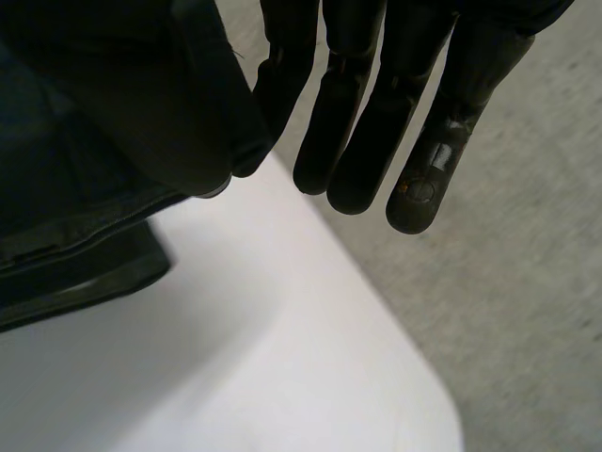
Q: Which is further into the scene, the point at (123, 330) or the point at (572, 192)?
(A) the point at (572, 192)
(B) the point at (123, 330)
A: (A)
Q: From this vantage point, how far off is the point at (242, 251)?
(A) 336 millimeters
(B) 179 millimeters
(C) 95 millimeters
A: (A)
Q: Is distance camera to the point at (483, 179) smaller than 980 millimeters?
(A) No
(B) Yes
A: (B)
Q: Not the pixel distance, the real one: how far is the point at (483, 179) from the point at (271, 250)?
(A) 67 millimeters
(B) 308 millimeters
(C) 111 millimeters
(D) 185 millimeters
A: (B)
